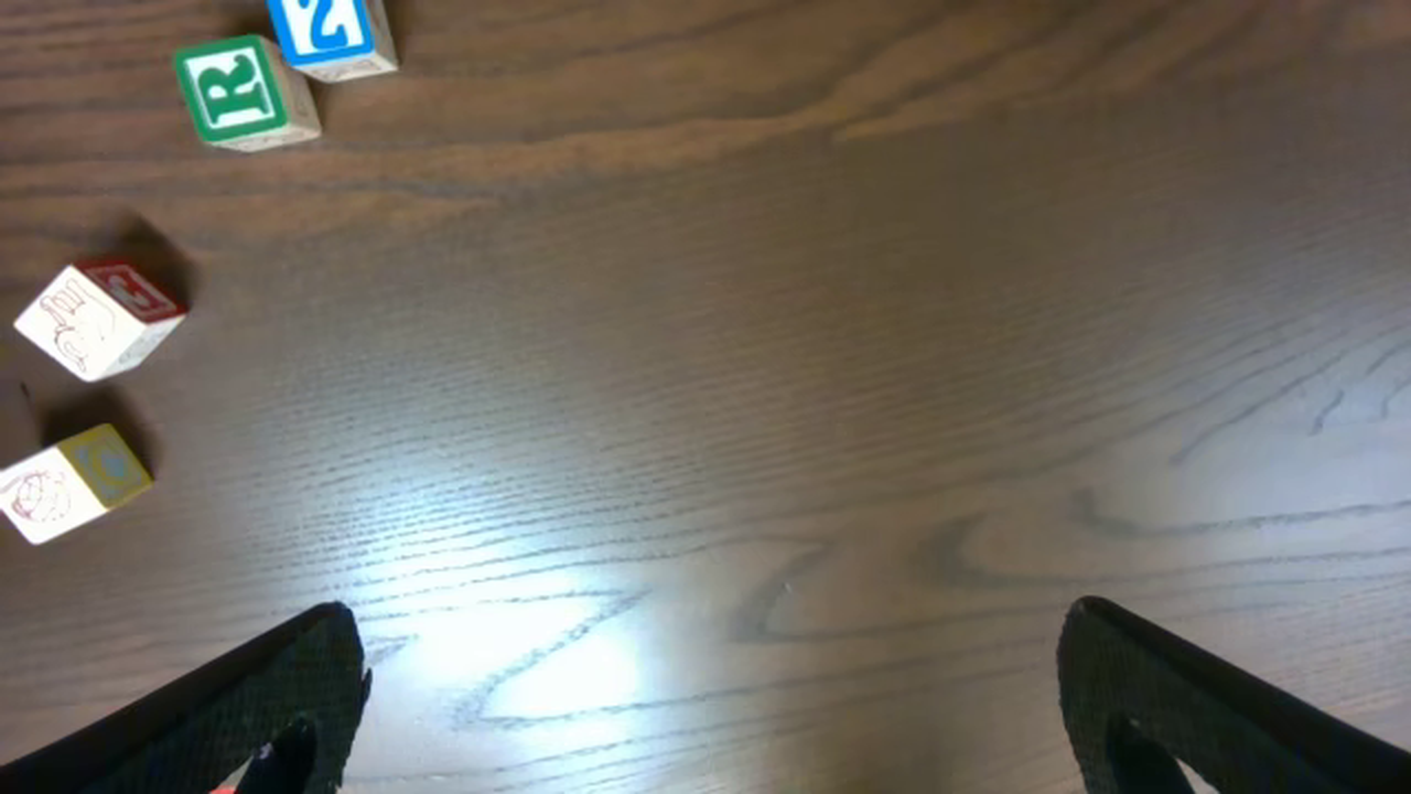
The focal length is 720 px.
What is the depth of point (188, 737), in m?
0.066
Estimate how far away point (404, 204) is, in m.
0.279
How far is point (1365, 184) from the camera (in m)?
0.326
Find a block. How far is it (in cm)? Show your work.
Pixel: (248, 95)
Edges: (190, 111), (302, 78)
Apparent size = √((302 − 190)² + (111 − 78)²) = 117 px
True size ≈ 3.7 cm
Depth = focal length × true size / apparent size = 720 × 3.7 / 117 = 22.8 cm
